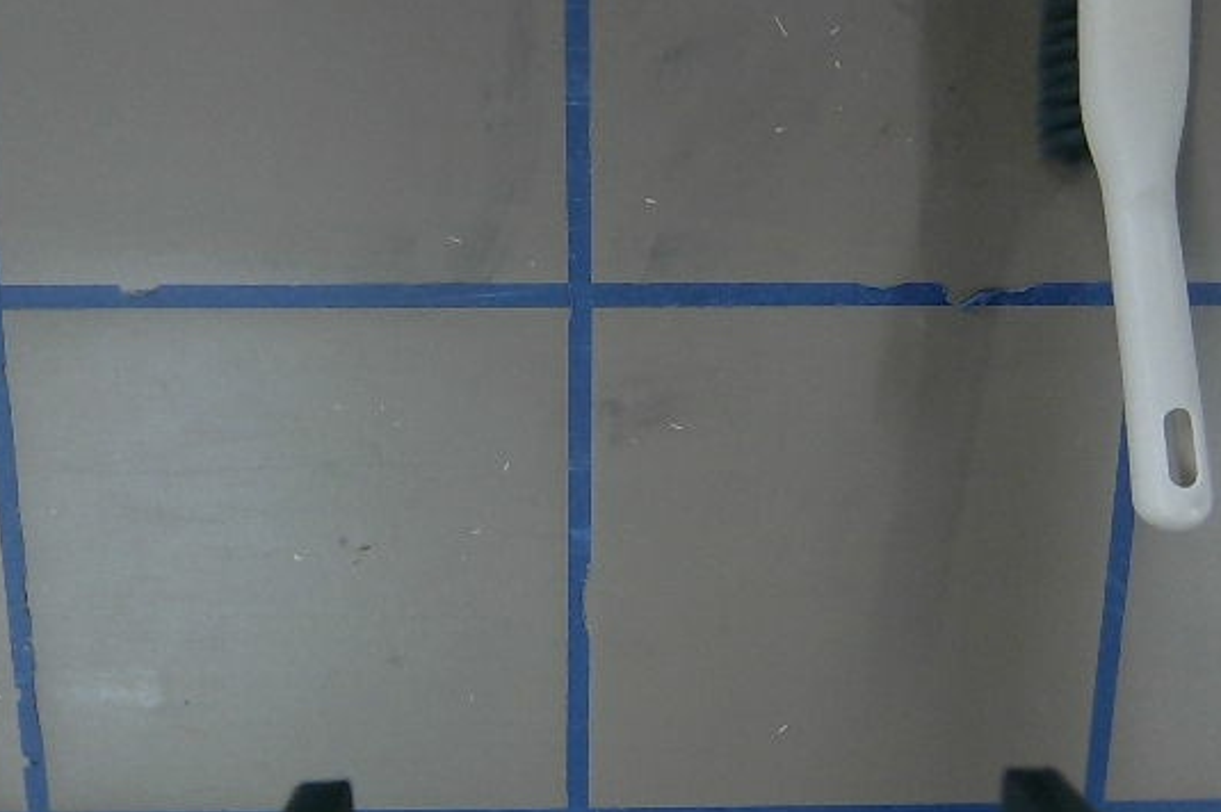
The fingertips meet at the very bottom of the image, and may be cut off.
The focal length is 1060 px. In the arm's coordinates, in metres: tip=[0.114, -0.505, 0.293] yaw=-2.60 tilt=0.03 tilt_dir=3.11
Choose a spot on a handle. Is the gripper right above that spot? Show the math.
Handle: pixel (1162, 409)
Going straight down, the gripper lands at: (607, 471)
Error right in the picture ≈ 0.193 m
Error up in the picture ≈ 0.031 m
Picture right, in the arm's axes = (cos(yaw), sin(yaw)) = (cos(-2.60), sin(-2.60)) = (-0.857, -0.516)
Picture up, in the arm's axes = (-sin(yaw), cos(yaw)) = (0.516, -0.857)
Move = error right × picture right + error up × picture up = 0.193 × (-0.857, -0.516) + 0.031 × (0.516, -0.857) = (-0.149, -0.126) m
New position = tip + move = (0.114, -0.505) + (-0.149, -0.126) = (-0.035, -0.631) m
Length of the move = √((-0.149)² + (-0.126)²) = 0.195 m
Lined up (within 0.02 m)? 0.195 ≥ 0.02, so no
